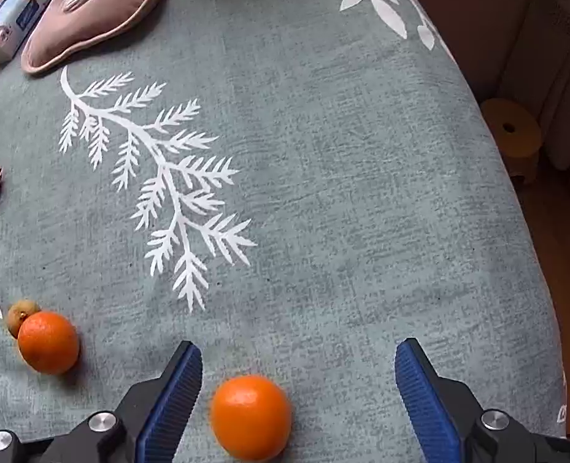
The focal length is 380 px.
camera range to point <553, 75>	0.670 metres.
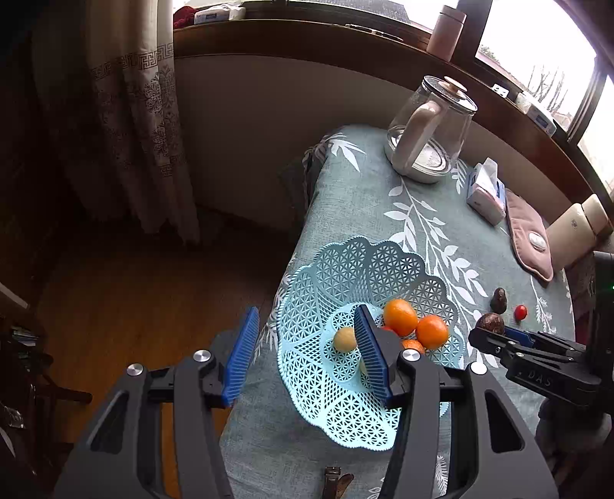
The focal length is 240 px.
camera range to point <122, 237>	1.019 metres.
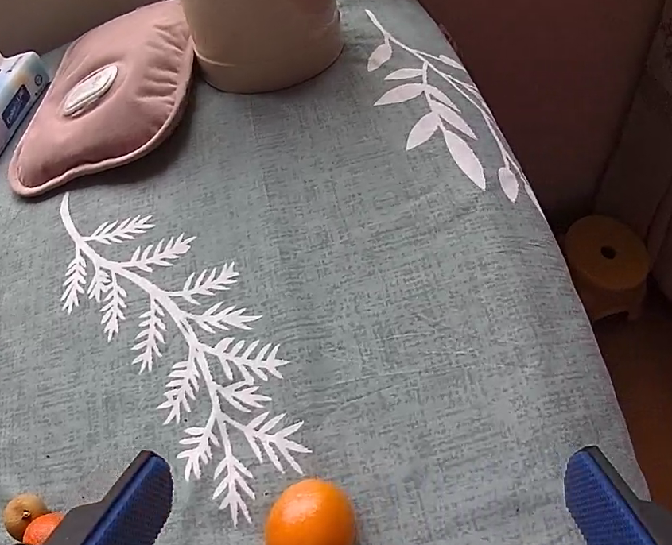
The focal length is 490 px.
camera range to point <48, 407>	0.248 metres.
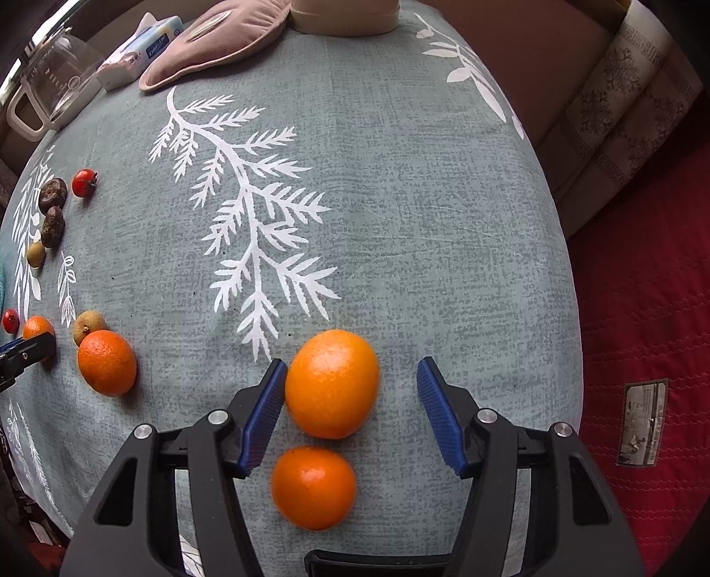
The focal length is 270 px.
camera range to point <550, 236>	0.133 metres.
